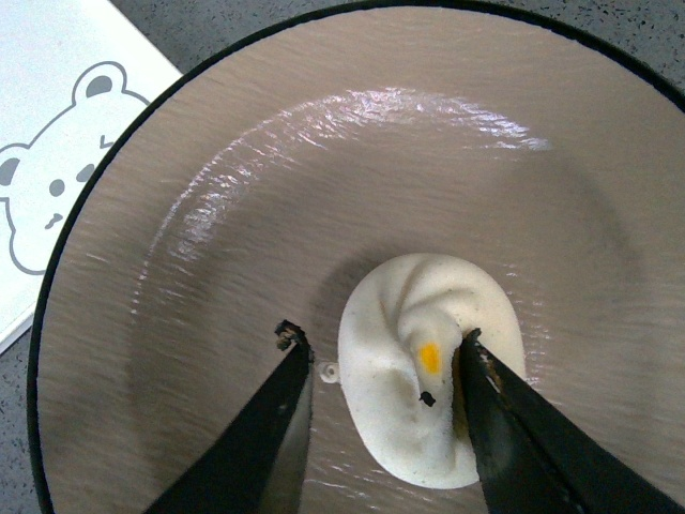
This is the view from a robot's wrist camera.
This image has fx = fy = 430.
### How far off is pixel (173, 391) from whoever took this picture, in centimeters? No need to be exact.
About 15cm from the camera.

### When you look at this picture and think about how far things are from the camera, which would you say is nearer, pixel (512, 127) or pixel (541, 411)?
Pixel (541, 411), I think.

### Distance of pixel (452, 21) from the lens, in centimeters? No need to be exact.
Looks like 14cm.

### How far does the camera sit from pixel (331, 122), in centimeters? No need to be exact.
Estimated at 16cm.

